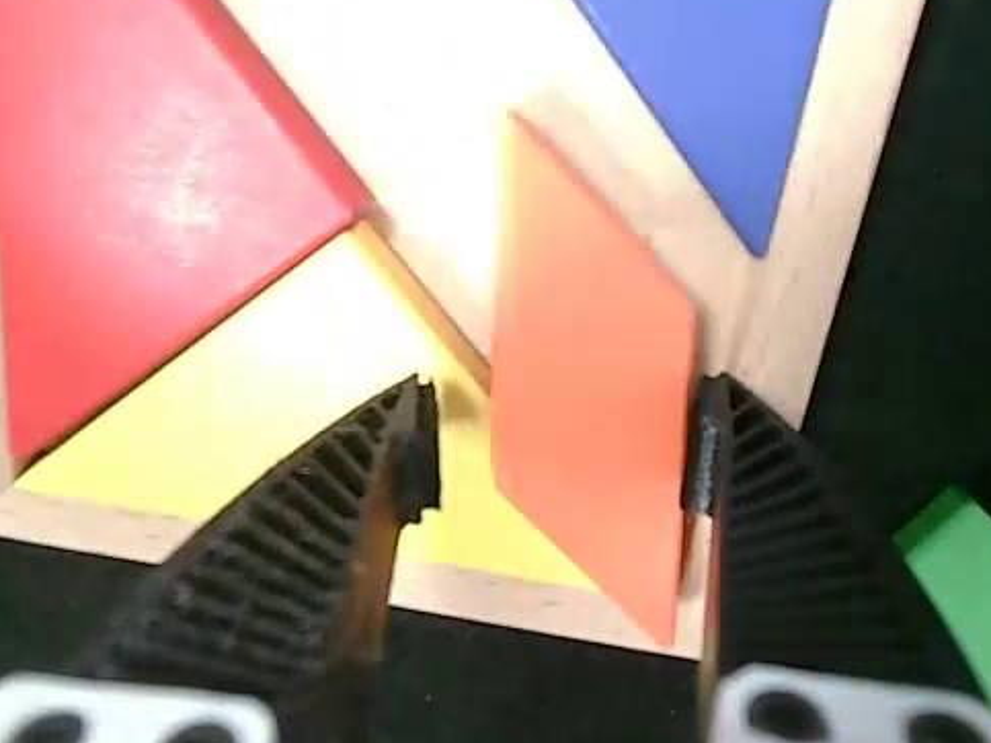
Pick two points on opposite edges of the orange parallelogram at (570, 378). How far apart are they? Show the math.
True size ~ 2.8 cm
Edges: (491, 373), (695, 386)
Size in pixels = sqrt((695 - 491)**2 + (386 - 373)**2) = 204 px
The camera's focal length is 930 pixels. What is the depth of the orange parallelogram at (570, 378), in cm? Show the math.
Distance from the camera = focal length * true size / size in pixels = 930 * 2.8 / 204 = 12.8 cm
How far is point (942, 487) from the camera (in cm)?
13.4
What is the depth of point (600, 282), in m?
0.123
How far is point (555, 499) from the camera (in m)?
0.137
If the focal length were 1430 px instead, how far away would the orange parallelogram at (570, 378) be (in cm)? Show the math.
Distance from the camera = focal length * true size / size in pixels = 1430 * 2.8 / 204 = 19.6 cm
